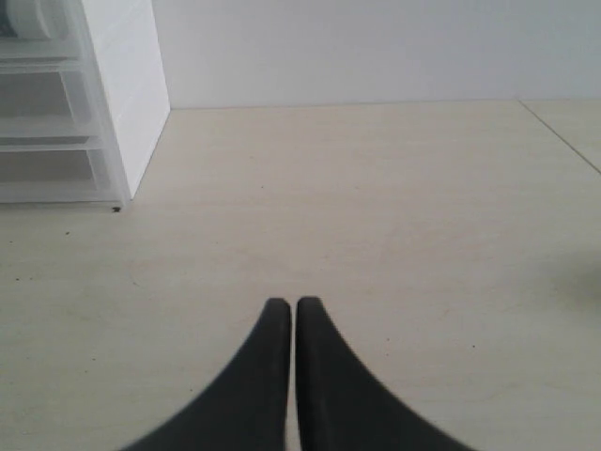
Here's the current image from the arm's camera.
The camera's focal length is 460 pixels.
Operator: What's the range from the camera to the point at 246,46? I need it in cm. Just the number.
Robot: 62
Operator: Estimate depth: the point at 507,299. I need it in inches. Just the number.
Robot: 14
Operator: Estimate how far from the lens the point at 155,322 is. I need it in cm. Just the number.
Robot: 35
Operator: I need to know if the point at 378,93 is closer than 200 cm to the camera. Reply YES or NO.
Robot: YES.
